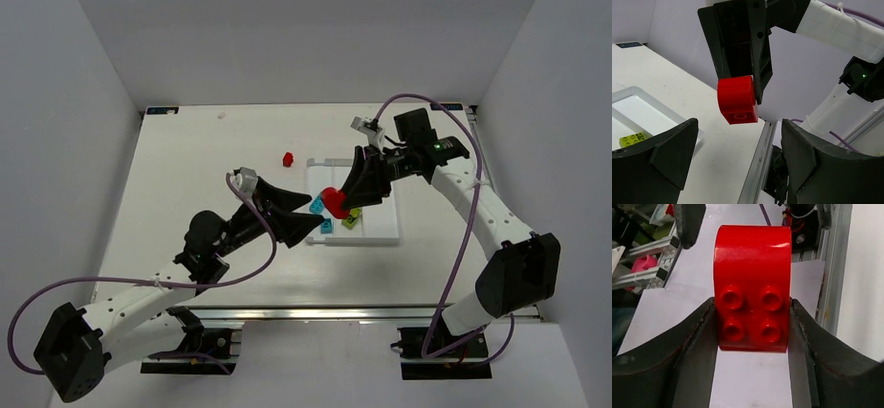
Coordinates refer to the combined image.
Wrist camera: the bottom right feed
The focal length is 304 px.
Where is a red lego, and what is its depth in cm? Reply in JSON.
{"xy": [753, 287], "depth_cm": 12.7}
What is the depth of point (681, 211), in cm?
17.4
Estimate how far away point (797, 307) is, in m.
0.131
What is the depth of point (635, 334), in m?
0.824
